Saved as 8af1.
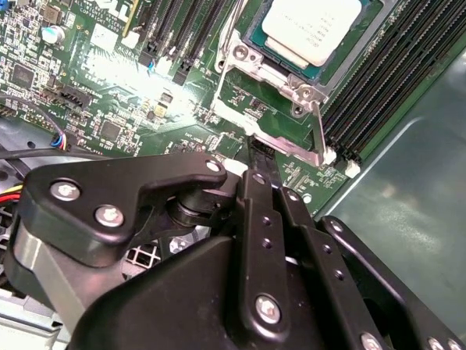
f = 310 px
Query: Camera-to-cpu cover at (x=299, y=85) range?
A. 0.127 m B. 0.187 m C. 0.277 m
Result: B.
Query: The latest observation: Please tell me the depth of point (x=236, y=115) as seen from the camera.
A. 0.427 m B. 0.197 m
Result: B.
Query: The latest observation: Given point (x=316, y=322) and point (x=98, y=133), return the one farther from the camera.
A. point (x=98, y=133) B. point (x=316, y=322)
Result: A.
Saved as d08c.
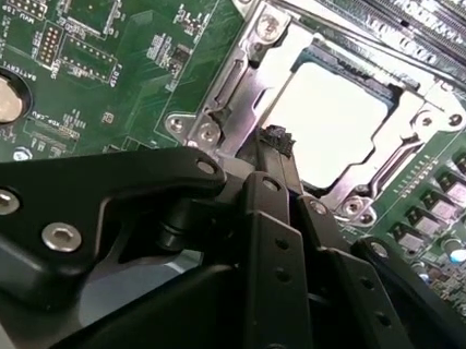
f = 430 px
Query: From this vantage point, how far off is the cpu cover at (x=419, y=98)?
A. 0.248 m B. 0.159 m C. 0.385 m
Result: B.
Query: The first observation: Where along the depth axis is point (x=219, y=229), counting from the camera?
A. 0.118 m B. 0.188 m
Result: A.
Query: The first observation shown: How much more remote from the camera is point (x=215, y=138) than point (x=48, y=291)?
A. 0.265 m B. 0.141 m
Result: B.
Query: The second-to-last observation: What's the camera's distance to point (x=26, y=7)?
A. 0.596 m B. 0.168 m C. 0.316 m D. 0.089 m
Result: B.
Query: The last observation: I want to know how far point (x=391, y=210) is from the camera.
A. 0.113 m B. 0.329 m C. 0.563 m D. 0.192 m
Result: D.
